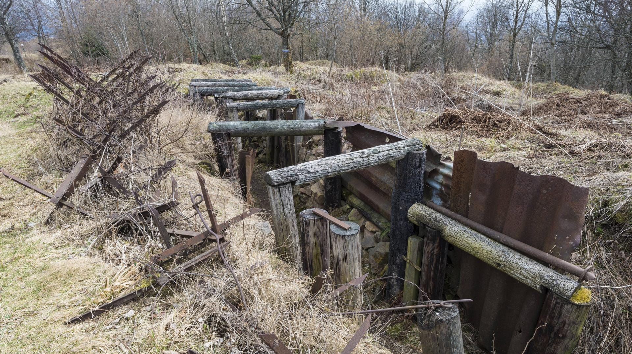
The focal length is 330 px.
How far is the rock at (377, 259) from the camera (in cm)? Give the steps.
Opposite edges: (379, 242), (376, 273)
Actual size ≈ 38.6 cm
Size in the image = sqrt((379 - 376)^2 + (273 - 242)^2) = 31 px
Depth = focal length * actual size / size in the image = 330 * 38.6 / 31 = 410.9 cm
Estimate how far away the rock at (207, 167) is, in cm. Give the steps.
Opposite edges: (200, 161), (219, 173)
Actual size ≈ 40.0 cm
Size in the image = sqrt((219 - 200)^2 + (173 - 161)^2) = 22 px
Depth = focal length * actual size / size in the image = 330 * 40.0 / 22 = 600.0 cm
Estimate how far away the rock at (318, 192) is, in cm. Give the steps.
Opposite edges: (316, 182), (320, 203)
Actual size ≈ 35.3 cm
Size in the image = sqrt((320 - 316)^2 + (203 - 182)^2) = 21 px
Depth = focal length * actual size / size in the image = 330 * 35.3 / 21 = 554.7 cm
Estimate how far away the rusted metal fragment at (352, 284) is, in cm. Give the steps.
Opposite edges: (331, 293), (368, 275)
Actual size ≈ 29.9 cm
Size in the image = sqrt((368 - 331)^2 + (293 - 275)^2) = 41 px
Depth = focal length * actual size / size in the image = 330 * 29.9 / 41 = 240.7 cm
